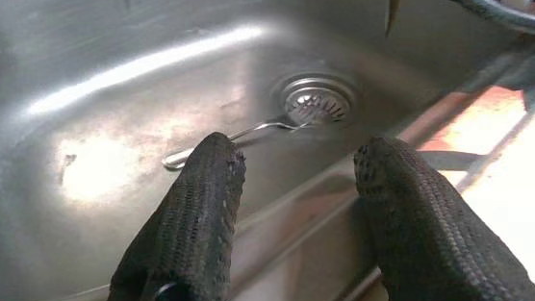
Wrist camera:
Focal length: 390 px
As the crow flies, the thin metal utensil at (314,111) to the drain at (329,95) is 33mm.
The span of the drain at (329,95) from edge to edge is 81mm.
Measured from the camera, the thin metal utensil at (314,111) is 446mm away.
